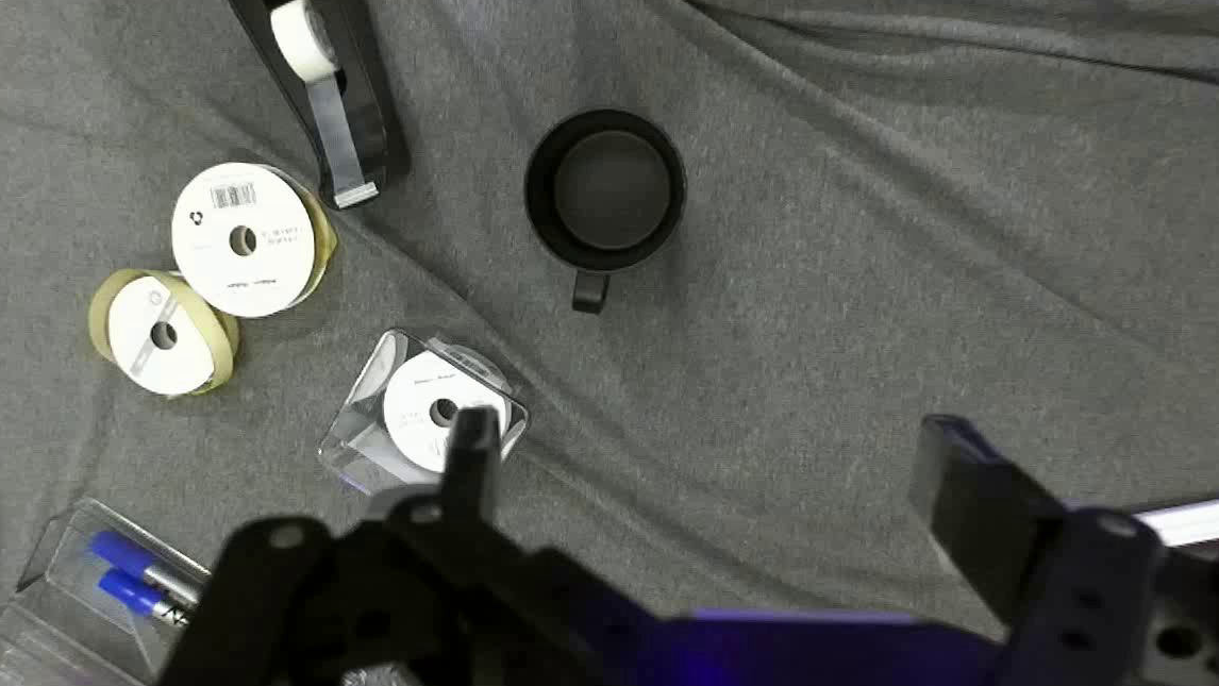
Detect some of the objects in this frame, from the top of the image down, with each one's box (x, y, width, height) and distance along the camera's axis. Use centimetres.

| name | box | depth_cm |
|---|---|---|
| black mug | [524, 110, 162, 203] | 47.2 |
| white ribbon spool | [171, 163, 166, 155] | 51.7 |
| white ribbon spool | [88, 269, 151, 128] | 53.6 |
| clear plastic case | [318, 329, 211, 164] | 51.7 |
| white ribbon spool | [383, 351, 127, 121] | 50.5 |
| clear plastic case | [15, 499, 193, 186] | 59.5 |
| blue marker | [88, 531, 112, 76] | 58.2 |
| blue marker | [98, 568, 92, 60] | 57.5 |

